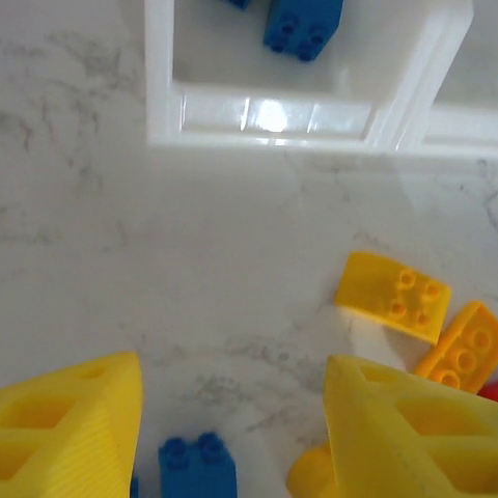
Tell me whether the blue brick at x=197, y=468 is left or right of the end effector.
It's left for the blue brick at x=197, y=468.
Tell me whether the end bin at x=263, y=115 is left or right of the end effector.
It's right for the end bin at x=263, y=115.
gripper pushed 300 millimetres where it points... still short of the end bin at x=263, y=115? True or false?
False.
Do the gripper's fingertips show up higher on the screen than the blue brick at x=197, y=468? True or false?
True.
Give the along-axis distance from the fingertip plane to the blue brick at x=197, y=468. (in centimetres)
3.3 centimetres or so.
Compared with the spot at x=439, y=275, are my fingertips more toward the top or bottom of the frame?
The fingertips are closer to the bottom edge than the spot at x=439, y=275.
